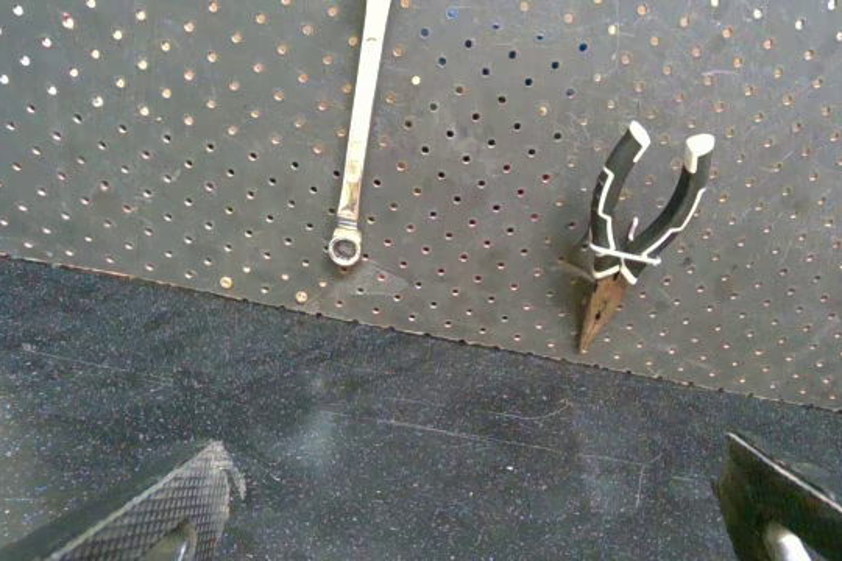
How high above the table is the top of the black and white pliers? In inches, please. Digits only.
7.0
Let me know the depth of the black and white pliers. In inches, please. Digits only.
12.2
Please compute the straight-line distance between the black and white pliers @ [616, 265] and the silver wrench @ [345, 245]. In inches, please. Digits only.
7.0
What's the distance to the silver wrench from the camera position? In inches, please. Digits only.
13.5
